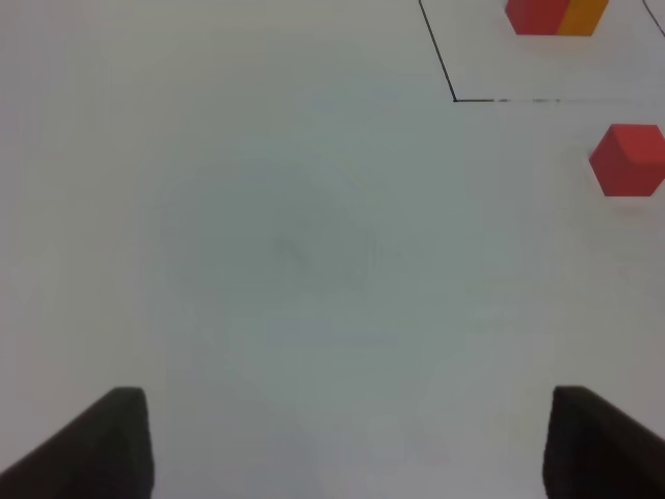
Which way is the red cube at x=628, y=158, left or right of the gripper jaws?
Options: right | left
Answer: right
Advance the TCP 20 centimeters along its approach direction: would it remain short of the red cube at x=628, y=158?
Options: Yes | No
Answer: Yes
